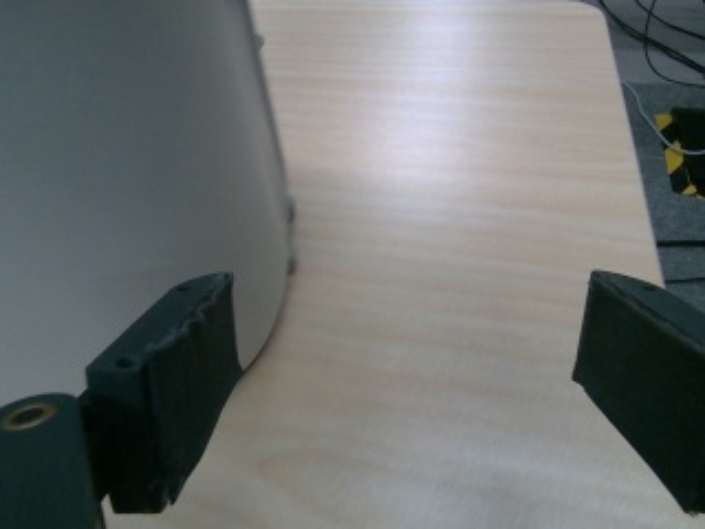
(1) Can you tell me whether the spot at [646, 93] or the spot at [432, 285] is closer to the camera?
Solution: spot at [432, 285]
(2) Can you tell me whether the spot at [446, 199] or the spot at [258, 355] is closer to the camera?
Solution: spot at [258, 355]
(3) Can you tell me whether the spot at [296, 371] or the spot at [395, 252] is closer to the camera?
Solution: spot at [296, 371]
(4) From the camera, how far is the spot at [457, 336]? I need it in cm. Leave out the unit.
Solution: 17.8
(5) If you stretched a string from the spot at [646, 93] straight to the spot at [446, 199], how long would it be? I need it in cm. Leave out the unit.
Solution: 145.9
